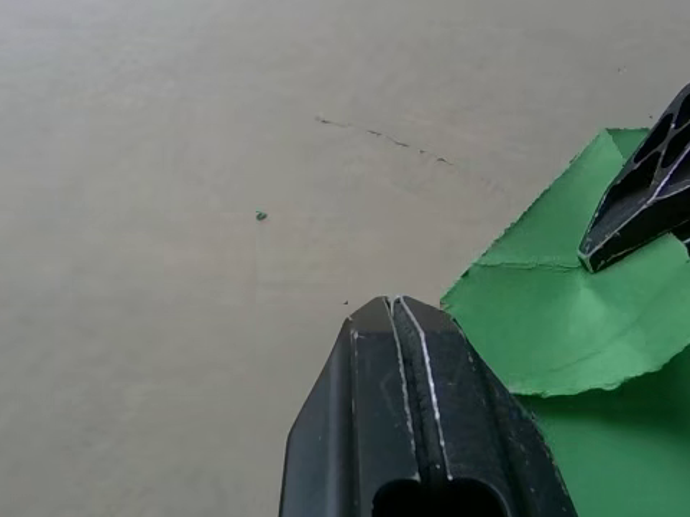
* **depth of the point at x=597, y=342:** 105 millimeters
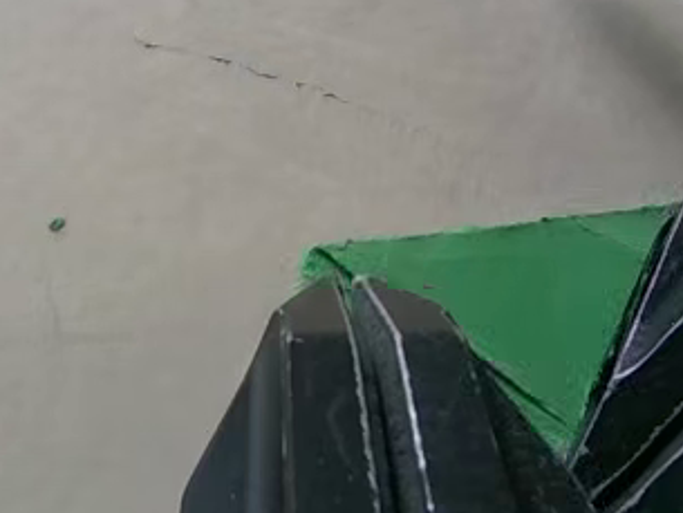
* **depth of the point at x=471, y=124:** 138 millimeters
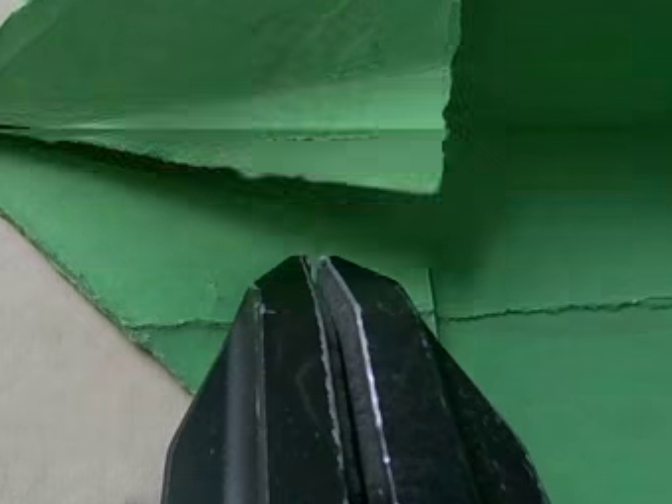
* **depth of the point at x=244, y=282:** 103 millimeters
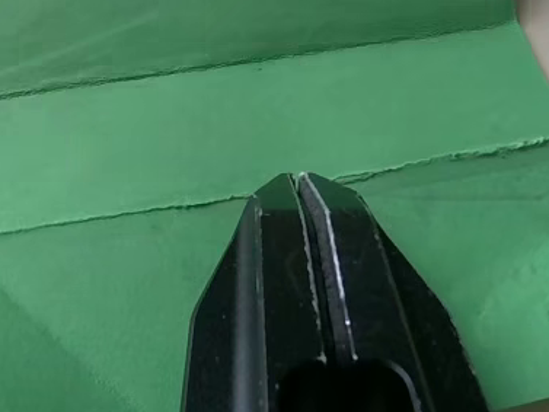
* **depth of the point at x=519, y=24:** 127 millimeters
